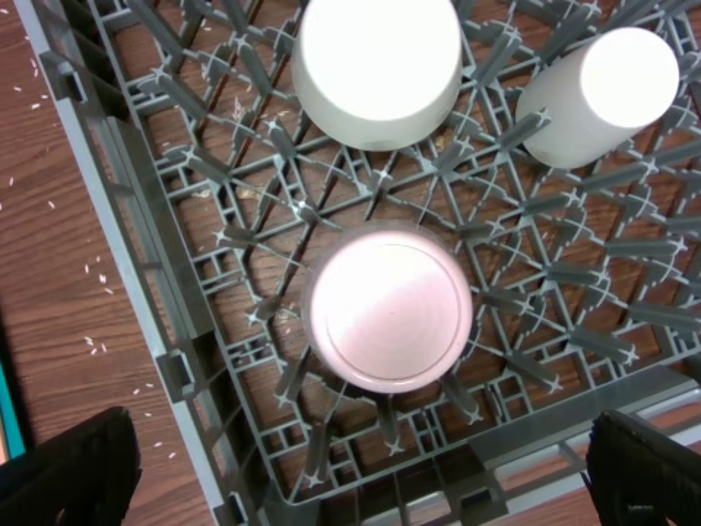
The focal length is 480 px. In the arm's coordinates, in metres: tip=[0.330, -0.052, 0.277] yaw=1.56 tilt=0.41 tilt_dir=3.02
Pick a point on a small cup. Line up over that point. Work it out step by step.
Small cup: pixel (386, 304)
Spot straight below the gripper: (347, 312)
Error right in the picture ≈ 0.023 m
Error up in the picture ≈ 0.004 m
Picture right, in the arm's axes = (cos(yaw), sin(yaw)) = (cos(1.56), sin(1.56)) = (0.011, 1.000)
Picture up, in the arm's axes = (-sin(yaw), cos(yaw)) = (-1.000, 0.011)
Move = error right · picture right + error up · picture up = 0.023 · (0.011, 1.000) + 0.004 · (-1.000, 0.011) = (-0.004, 0.023) m
New position = tip + move = (0.330, -0.052) + (-0.004, 0.023) = (0.326, -0.029) m
Length of the move = √((-0.004)² + 0.023²) = 0.023 m
Lined up before the move (within 0.02 m)? 0.023 ≥ 0.02, so no
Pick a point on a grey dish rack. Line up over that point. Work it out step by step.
Grey dish rack: pixel (646, 263)
Spot straight below the gripper: (347, 312)
Error right in the picture ≈ 0.237 m
Error up in the picture ≈ 0.028 m
Picture right, in the arm's axes = (cos(yaw), sin(yaw)) = (cos(1.56), sin(1.56)) = (0.011, 1.000)
Picture up, in the arm's axes = (-sin(yaw), cos(yaw)) = (-1.000, 0.011)
Move = error right · picture right + error up · picture up = 0.237 · (0.011, 1.000) + 0.028 · (-1.000, 0.011) = (-0.025, 0.237) m
New position = tip + move = (0.330, -0.052) + (-0.025, 0.237) = (0.305, 0.185) m
Length of the move = √((-0.025)² + 0.237²) = 0.238 m
Lined up before the move (within 0.02 m)? 0.238 ≥ 0.02, so no
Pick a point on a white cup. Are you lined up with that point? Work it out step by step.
White cup: pixel (606, 89)
Spot straight below the gripper: (347, 312)
Error right in the picture ≈ 0.142 m
Error up in the picture ≈ 0.127 m
Picture right, in the arm's axes = (cos(yaw), sin(yaw)) = (cos(1.56), sin(1.56)) = (0.011, 1.000)
Picture up, in the arm's axes = (-sin(yaw), cos(yaw)) = (-1.000, 0.011)
Move = error right · picture right + error up · picture up = 0.142 · (0.011, 1.000) + 0.127 · (-1.000, 0.011) = (-0.125, 0.143) m
New position = tip + move = (0.330, -0.052) + (-0.125, 0.143) = (0.205, 0.091) m
Length of the move = √((-0.125)² + 0.143²) = 0.190 m
Lined up (within 0.02 m)? 0.190 ≥ 0.02, so no
